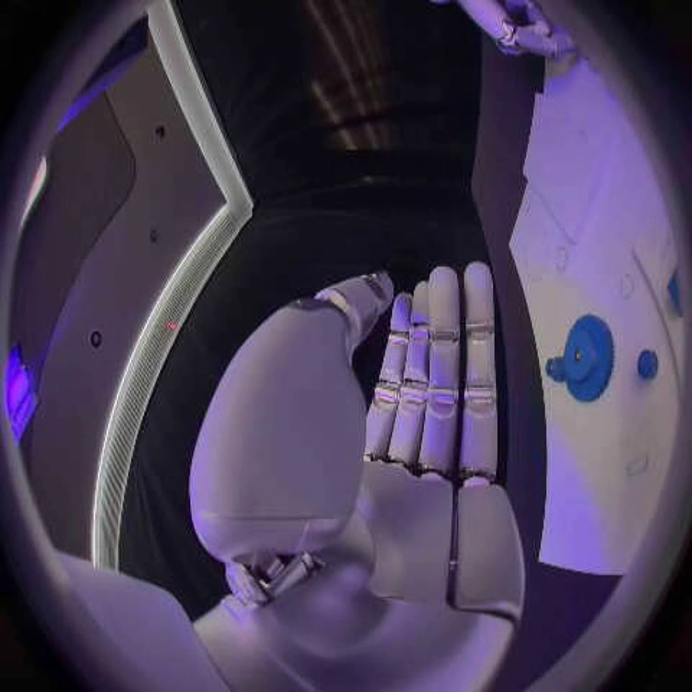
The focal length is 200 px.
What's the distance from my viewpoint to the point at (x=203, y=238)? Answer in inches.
42.2 inches
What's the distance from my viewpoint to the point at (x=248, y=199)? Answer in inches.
49.5 inches
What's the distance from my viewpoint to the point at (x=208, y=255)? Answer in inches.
44.5 inches
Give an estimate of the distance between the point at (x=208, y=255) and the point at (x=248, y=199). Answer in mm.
480 millimetres
